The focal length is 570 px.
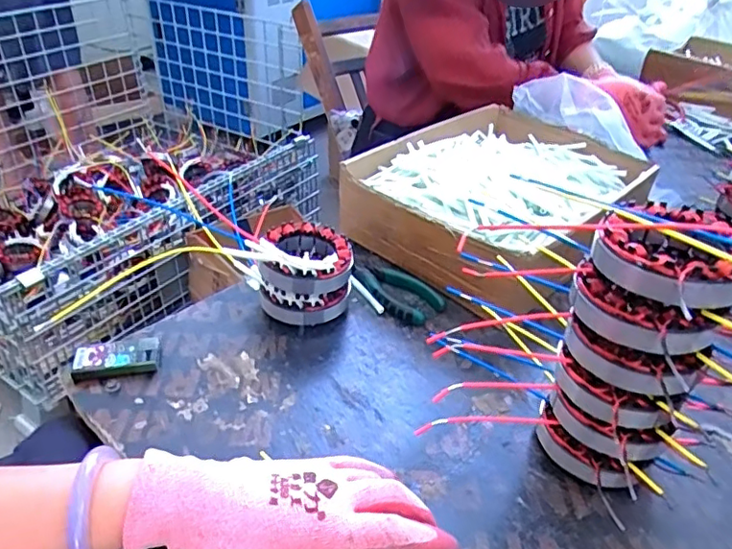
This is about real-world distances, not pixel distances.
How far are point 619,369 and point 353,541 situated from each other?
7.45 inches

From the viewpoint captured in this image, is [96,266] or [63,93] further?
[63,93]

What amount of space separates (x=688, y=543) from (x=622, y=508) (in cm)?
4.5

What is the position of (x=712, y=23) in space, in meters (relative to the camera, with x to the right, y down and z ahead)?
(0.751, -0.544, 1.237)

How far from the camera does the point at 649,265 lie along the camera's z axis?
0.309 metres

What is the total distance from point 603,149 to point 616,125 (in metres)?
0.038

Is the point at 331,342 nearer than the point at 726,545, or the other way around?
the point at 726,545

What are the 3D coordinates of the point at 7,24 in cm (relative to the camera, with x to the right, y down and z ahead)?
(-85.9, -59.8, 136.5)

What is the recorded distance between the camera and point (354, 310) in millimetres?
561

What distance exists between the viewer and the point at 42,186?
4.518 ft

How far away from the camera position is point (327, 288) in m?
0.509

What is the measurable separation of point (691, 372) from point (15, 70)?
167.7 centimetres

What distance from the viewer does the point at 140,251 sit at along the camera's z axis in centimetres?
106.8

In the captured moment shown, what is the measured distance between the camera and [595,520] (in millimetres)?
397

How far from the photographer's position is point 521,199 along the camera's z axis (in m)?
0.598

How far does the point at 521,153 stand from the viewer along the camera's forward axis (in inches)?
29.25

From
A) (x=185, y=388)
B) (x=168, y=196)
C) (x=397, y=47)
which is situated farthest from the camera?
(x=168, y=196)

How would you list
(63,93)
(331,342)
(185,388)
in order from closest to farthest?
(185,388) → (331,342) → (63,93)

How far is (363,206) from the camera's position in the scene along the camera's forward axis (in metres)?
0.605

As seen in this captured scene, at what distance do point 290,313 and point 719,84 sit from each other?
74.7 cm

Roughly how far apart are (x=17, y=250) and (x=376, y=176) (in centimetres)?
93.6

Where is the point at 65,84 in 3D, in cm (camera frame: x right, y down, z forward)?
(-78.9, -49.8, 149.8)

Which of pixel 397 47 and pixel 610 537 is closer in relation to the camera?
pixel 610 537
